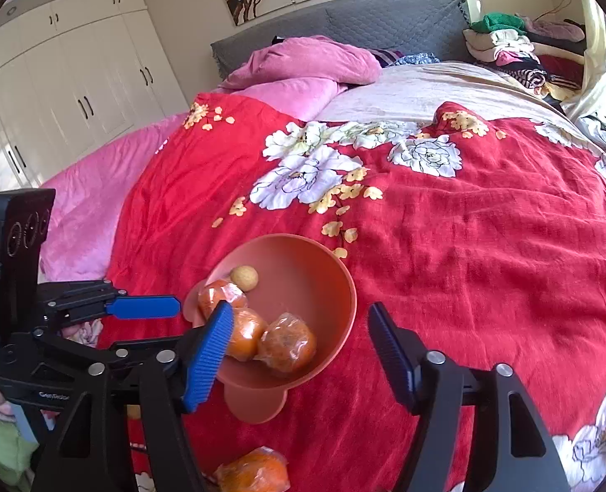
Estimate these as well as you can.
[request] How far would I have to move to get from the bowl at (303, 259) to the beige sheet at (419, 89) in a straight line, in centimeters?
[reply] 76.4 cm
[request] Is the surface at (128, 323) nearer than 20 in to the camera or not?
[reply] Yes
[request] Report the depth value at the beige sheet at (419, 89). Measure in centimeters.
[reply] 64.4 cm
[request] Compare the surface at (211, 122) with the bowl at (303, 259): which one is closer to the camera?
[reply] The bowl at (303, 259)
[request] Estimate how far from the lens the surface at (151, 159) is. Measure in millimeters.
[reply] 388 mm
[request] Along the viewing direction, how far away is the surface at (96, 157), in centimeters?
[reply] 38.1 cm
